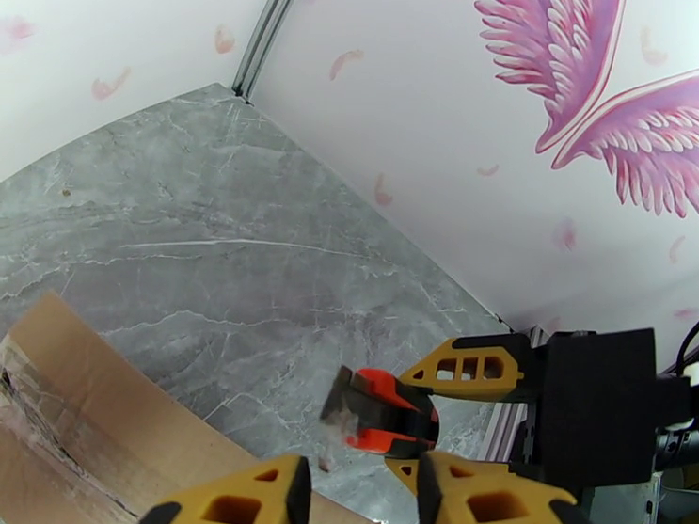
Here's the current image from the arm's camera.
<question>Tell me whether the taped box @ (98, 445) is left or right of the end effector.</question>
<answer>left</answer>
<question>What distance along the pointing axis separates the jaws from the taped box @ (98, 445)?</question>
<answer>about 29 mm</answer>
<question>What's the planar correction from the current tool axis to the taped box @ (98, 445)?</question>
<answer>left: 132 mm; down: 55 mm</answer>
